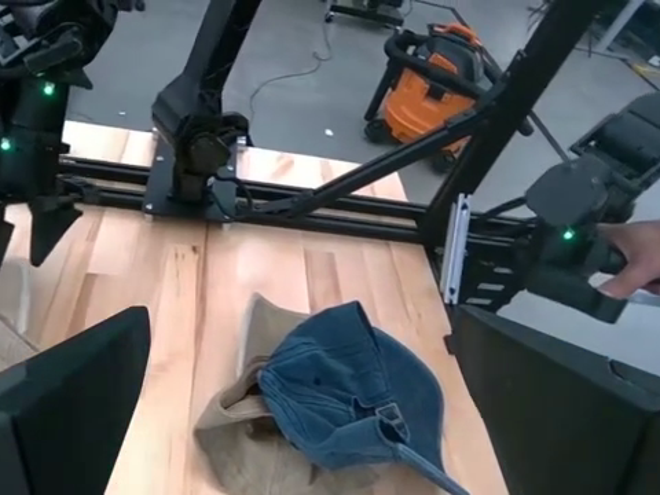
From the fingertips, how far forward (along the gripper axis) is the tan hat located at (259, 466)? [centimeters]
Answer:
About 22.1 cm.
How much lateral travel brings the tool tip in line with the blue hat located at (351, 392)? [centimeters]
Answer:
Estimate: 7.8 cm right.
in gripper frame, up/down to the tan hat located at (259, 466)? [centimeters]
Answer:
It's 27.2 cm down.
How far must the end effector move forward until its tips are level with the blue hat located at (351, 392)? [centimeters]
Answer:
28.5 cm along the approach axis.
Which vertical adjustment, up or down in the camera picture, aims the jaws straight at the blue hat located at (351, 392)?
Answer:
Move the hand down.
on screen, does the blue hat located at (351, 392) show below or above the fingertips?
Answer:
The blue hat located at (351, 392) appears below the fingertips in the image.
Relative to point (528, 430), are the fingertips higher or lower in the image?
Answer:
In the image, the fingertips appear higher than point (528, 430).
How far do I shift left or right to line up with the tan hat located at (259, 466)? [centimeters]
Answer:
Around 1.6 cm left.
